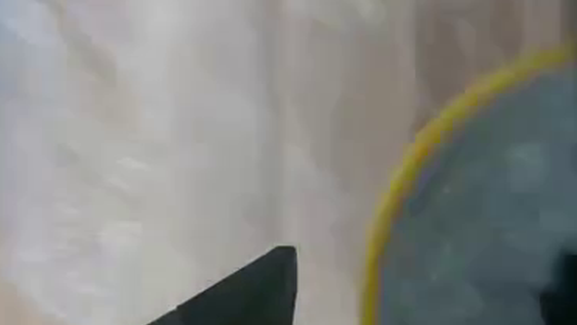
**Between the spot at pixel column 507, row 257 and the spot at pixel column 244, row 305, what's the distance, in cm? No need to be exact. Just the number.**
5

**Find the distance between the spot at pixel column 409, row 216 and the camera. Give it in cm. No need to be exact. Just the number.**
10

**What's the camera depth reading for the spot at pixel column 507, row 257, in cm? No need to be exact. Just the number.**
10

